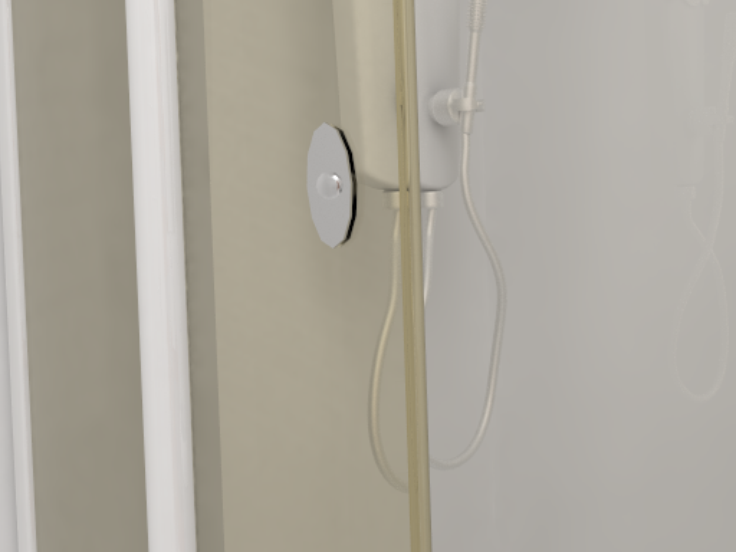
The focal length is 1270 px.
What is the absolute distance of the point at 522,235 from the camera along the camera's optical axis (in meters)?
2.02

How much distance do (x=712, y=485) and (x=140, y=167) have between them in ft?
3.33

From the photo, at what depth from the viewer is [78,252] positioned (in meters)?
1.32

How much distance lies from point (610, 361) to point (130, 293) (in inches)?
35.4

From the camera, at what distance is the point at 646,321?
1.87m

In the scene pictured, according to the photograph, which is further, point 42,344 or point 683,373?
point 683,373

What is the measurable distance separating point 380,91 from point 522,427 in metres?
1.04

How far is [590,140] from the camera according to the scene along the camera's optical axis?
6.29 ft

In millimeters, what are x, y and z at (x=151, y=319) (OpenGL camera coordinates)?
(-202, -41, -1202)

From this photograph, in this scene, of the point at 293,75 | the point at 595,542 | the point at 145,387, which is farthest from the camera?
the point at 595,542

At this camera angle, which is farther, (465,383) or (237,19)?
(465,383)

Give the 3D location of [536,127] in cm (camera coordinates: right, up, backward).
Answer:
(26, 23, -198)

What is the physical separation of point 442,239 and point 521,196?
15cm

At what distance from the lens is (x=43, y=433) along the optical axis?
1.41 meters

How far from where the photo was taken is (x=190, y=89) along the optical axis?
119 centimetres

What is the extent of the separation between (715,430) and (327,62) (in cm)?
95

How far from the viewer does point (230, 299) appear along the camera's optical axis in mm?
1179

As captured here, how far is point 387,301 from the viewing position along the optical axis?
1120 millimetres

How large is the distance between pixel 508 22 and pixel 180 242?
974 mm

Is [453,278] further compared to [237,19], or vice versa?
[453,278]

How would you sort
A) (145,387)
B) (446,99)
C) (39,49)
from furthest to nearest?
(446,99), (39,49), (145,387)

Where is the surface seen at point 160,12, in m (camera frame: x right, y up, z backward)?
(-0.19, 0.24, -1.19)

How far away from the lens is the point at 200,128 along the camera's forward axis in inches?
46.5
